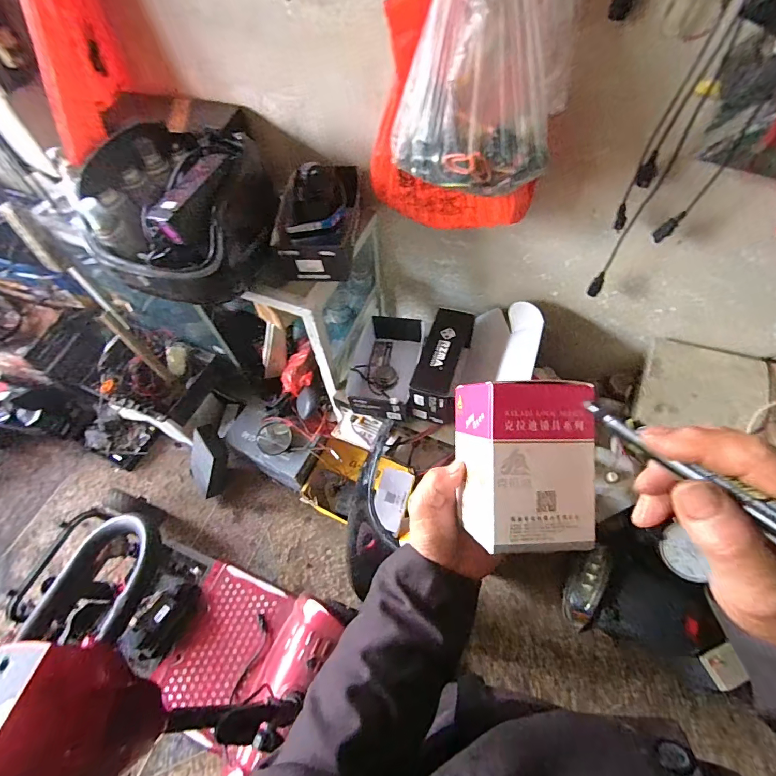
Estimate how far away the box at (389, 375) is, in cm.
110.0
